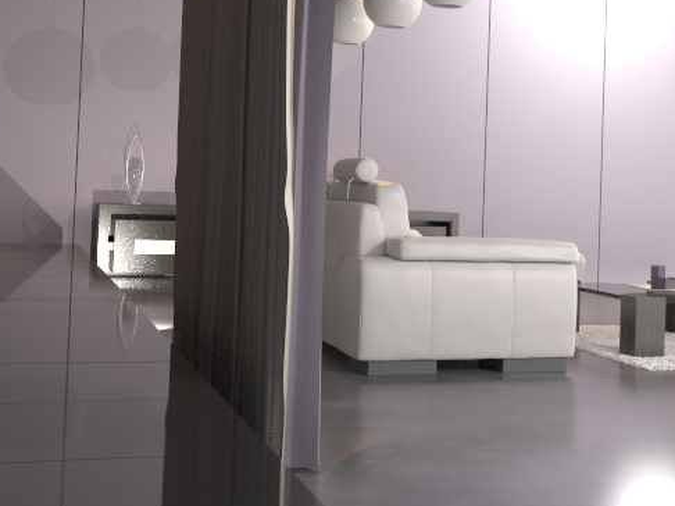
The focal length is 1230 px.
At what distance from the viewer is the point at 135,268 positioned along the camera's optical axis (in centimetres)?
837

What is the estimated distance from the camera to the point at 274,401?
2.78 metres

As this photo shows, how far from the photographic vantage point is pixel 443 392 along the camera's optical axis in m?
4.51

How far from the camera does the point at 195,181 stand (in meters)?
4.11

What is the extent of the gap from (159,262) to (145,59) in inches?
57.2

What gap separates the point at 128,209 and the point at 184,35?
3.98 metres

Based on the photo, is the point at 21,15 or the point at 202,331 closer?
the point at 202,331

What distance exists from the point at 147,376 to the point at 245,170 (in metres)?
0.73

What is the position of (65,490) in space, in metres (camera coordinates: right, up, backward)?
(-0.38, -0.33, -1.82)

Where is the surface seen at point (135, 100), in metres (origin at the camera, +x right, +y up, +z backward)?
(-1.40, 1.07, -8.71)

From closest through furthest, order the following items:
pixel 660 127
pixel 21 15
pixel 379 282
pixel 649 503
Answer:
1. pixel 649 503
2. pixel 379 282
3. pixel 21 15
4. pixel 660 127

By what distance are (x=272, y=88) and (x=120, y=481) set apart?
1.22 metres

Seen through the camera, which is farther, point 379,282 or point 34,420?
point 379,282

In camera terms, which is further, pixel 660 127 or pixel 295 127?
pixel 660 127

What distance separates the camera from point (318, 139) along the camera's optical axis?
125 inches

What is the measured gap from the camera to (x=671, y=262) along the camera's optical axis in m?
9.84

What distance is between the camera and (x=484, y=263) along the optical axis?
4.95 metres

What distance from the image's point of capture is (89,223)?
28.5 ft

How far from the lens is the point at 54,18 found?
8.55 metres

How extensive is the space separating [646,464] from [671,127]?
22.5ft

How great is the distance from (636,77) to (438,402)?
239 inches

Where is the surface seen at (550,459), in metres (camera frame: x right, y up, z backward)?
(0.59, -0.57, -3.44)

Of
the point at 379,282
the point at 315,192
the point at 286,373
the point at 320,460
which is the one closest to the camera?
the point at 286,373
